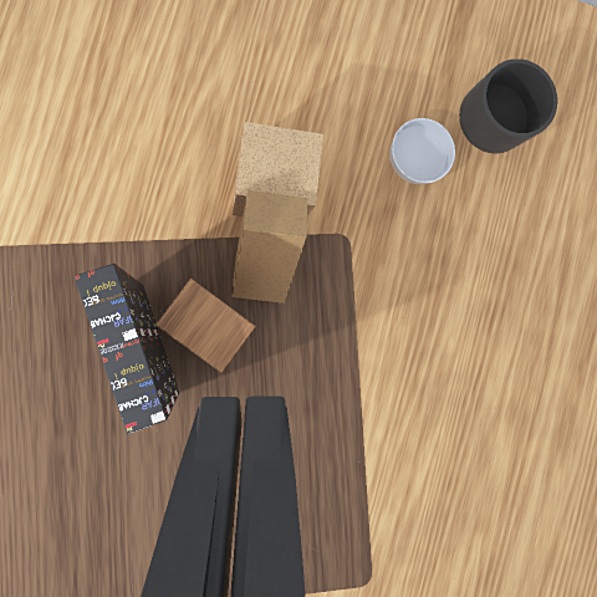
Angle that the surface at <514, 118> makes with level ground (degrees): 0
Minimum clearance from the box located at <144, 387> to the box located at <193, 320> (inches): 0.3
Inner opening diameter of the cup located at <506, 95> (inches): 2.6
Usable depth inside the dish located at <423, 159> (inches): 0.5
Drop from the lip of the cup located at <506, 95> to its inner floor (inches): 1.9
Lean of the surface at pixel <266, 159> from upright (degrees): 90
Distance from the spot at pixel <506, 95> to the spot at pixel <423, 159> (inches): 4.4
